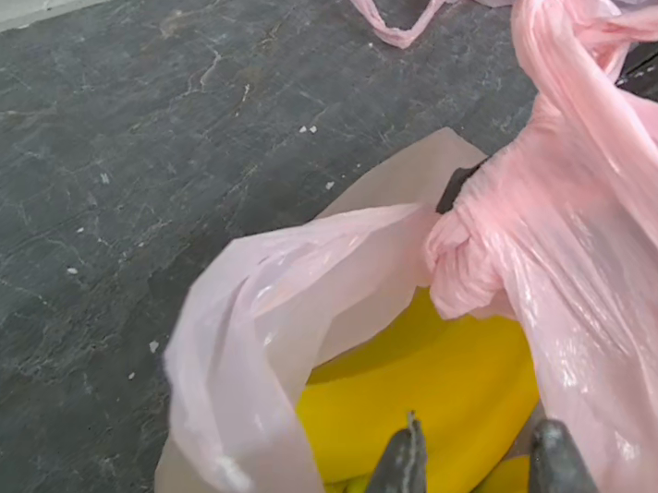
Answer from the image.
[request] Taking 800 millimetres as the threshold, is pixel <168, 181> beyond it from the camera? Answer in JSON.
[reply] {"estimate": false}
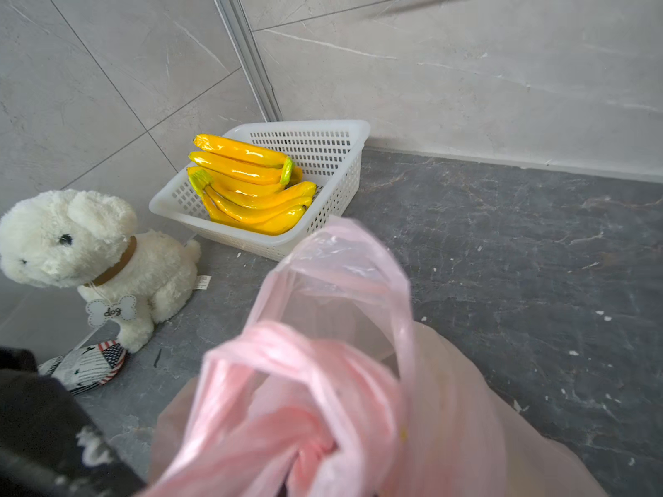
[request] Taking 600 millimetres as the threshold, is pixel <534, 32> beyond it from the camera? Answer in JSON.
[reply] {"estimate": false}
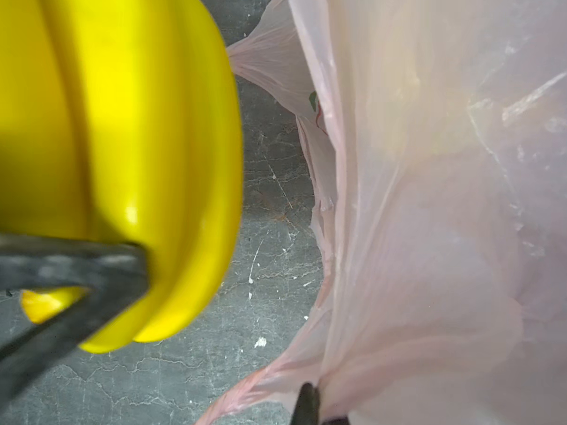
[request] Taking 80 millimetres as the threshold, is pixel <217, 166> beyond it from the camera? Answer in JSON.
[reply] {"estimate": true}
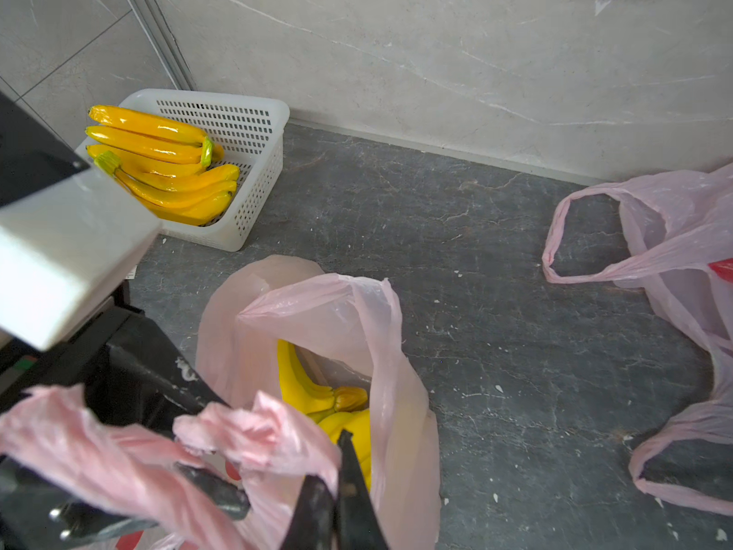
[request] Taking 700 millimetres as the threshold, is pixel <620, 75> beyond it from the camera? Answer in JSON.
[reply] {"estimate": false}
